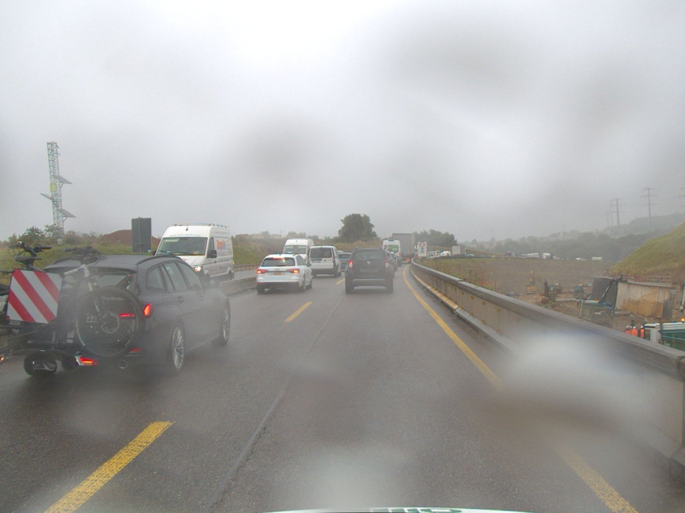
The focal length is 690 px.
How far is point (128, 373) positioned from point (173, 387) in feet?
2.95

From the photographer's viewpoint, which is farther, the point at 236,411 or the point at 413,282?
the point at 413,282

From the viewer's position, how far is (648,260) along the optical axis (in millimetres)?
5496

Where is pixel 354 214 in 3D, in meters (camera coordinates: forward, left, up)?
(25.00, -0.43, 1.45)

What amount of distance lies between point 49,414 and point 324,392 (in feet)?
8.99

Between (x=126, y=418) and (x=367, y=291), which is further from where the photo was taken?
(x=367, y=291)

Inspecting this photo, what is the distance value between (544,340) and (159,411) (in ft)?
15.3

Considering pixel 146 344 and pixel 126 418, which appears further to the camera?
pixel 146 344

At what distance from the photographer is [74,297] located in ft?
22.5

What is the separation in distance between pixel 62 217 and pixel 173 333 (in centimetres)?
153

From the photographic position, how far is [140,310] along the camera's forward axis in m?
7.39

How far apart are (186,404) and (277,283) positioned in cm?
1804

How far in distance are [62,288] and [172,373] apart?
184cm

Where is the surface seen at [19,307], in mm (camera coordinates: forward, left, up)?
(6685, 3053, -456)

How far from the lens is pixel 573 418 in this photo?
667cm

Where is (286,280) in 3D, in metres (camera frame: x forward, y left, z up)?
(25.23, 2.04, -0.84)

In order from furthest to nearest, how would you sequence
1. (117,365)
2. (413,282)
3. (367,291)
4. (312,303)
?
(413,282), (367,291), (312,303), (117,365)

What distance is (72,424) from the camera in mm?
6645

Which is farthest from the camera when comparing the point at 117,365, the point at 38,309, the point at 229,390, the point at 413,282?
the point at 413,282

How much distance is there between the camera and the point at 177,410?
704cm

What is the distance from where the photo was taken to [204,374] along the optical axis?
877 centimetres

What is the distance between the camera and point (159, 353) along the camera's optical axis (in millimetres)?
7411

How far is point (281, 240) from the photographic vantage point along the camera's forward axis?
25.3m
